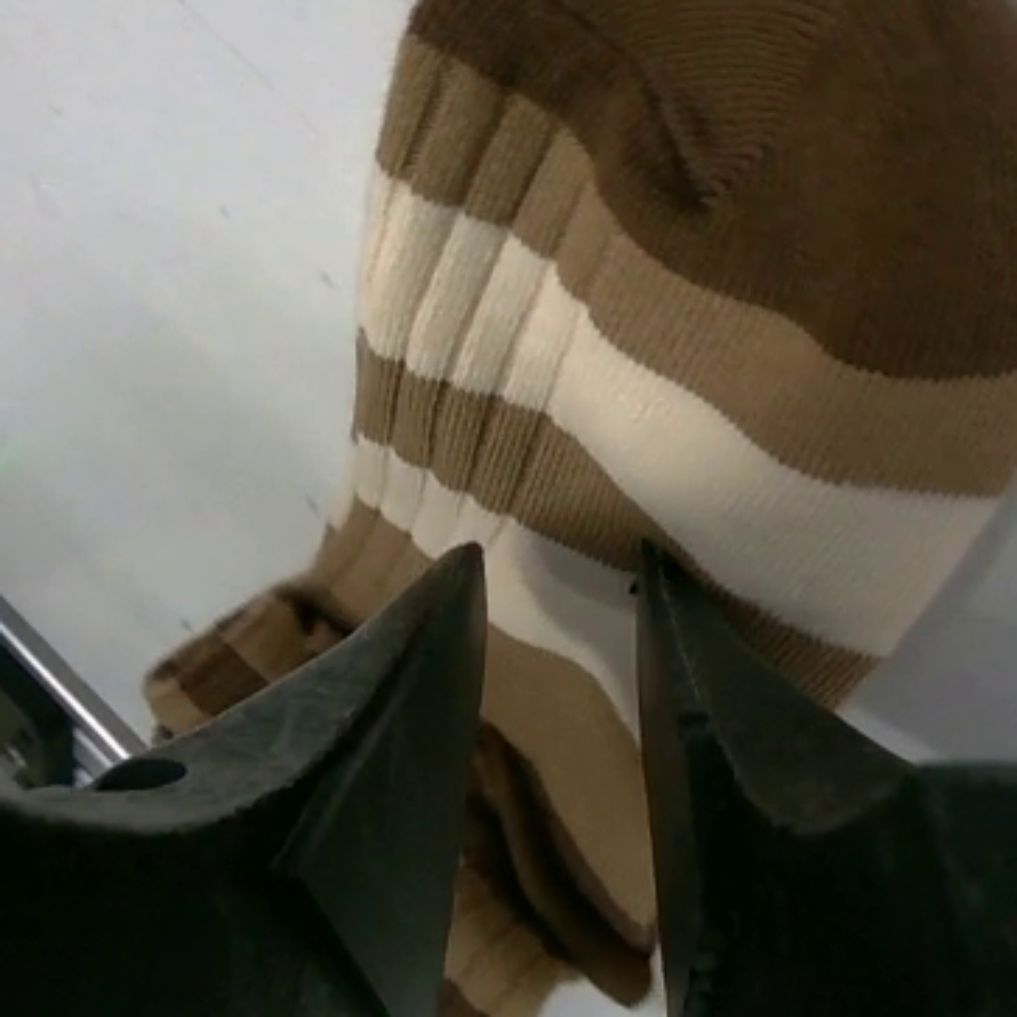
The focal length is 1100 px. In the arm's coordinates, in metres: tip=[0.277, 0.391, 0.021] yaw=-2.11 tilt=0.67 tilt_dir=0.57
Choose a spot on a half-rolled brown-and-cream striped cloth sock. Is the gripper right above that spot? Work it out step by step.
Half-rolled brown-and-cream striped cloth sock: at (724, 233)
Spot straight below the gripper: (560, 577)
Offset right in the image ≈ 0.021 m
Offset up in the image ≈ 0.056 m
Image right, in the arm's axes = (cos(yaw), sin(yaw)) = (cos(-2.11), sin(-2.11)) = (-0.513, -0.858)
Image up, in the arm's axes = (-sin(yaw), cos(yaw)) = (0.858, -0.513)
Move = offset right * image right + offset up * image up = 0.021 * (-0.513, -0.858) + 0.056 * (0.858, -0.513) = (0.037, -0.047) m
Target = tip + move = (0.277, 0.391) + (0.037, -0.047) = (0.314, 0.344) m
Distance to move = sqrt(0.037^2 + (-0.047)^2) = 0.060 m
Lined up (within 0.02 m)? 0.060 >= 0.02, so no
